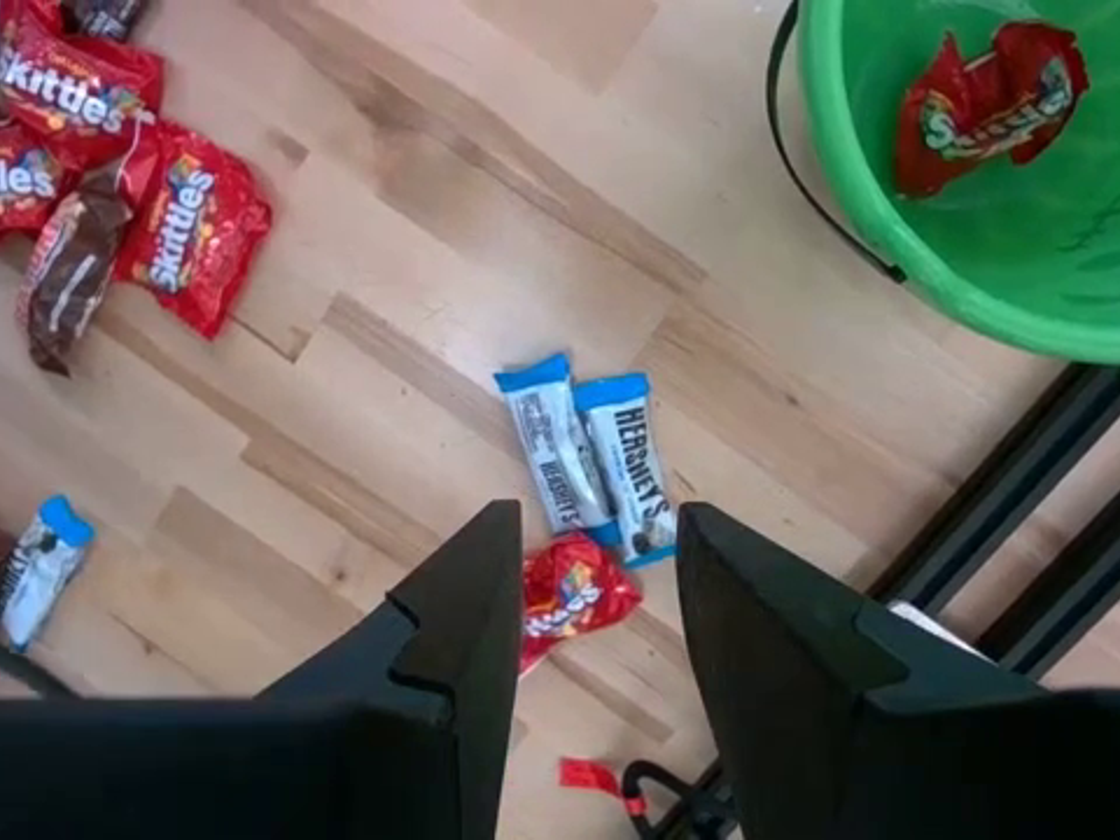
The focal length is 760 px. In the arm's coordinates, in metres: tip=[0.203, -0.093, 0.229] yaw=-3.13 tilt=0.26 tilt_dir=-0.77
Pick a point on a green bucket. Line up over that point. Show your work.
Green bucket: pixel (1107, 253)
Where the gripper would land: (669, 364)
Gap right in the picture: about 0.146 m
Gap up in the picture: about 0.046 m
Picture right, in the arm's axes = (cos(yaw), sin(yaw)) = (cos(-3.13), sin(-3.13)) = (-1.000, -0.012)
Picture up, in the arm's axes = (-sin(yaw), cos(yaw)) = (0.012, -1.000)
Move = gap right * picture right + gap up * picture up = 0.146 * (-1.000, -0.012) + 0.046 * (0.012, -1.000) = (-0.145, -0.048) m
Goal = tip + move = (0.203, -0.093) + (-0.145, -0.048) = (0.058, -0.141) m
Length of the move = sqrt((-0.145)^2 + (-0.048)^2) = 0.153 m
Lined up already (within 0.02 m)? 0.153 >= 0.02, so no
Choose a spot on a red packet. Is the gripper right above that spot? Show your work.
Red packet: pixel (988, 108)
Where the gripper would land: (669, 364)
Gap right in the picture: about 0.118 m
Gap up in the picture: about 0.103 m
Picture right, in the arm's axes = (cos(yaw), sin(yaw)) = (cos(-3.13), sin(-3.13)) = (-1.000, -0.012)
Picture up, in the arm's axes = (-sin(yaw), cos(yaw)) = (0.012, -1.000)
Move = gap right * picture right + gap up * picture up = 0.118 * (-1.000, -0.012) + 0.103 * (0.012, -1.000) = (-0.117, -0.104) m
Goal = tip + move = (0.203, -0.093) + (-0.117, -0.104) = (0.086, -0.197) m
Length of the move = sqrt((-0.117)^2 + (-0.104)^2) = 0.157 m
Lined up (within 0.02 m)? 0.157 >= 0.02, so no
